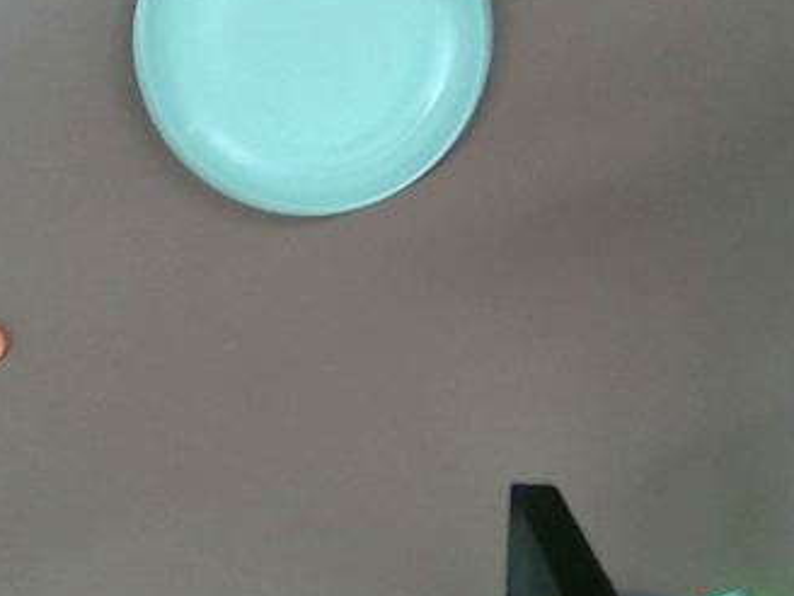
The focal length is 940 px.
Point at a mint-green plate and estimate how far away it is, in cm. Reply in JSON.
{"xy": [313, 25], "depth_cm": 54.7}
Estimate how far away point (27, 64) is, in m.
0.551
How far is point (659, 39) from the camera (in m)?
0.559
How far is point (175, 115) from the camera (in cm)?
54.1
